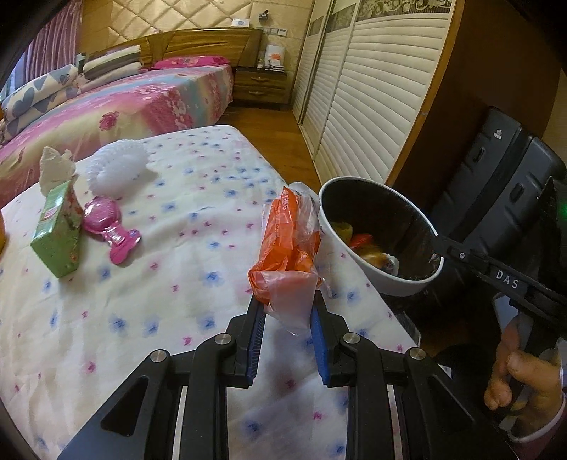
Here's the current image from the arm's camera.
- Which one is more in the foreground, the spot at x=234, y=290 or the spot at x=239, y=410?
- the spot at x=239, y=410
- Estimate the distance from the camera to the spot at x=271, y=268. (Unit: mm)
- ~105 millimeters
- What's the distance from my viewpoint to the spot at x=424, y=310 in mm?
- ~510 millimeters
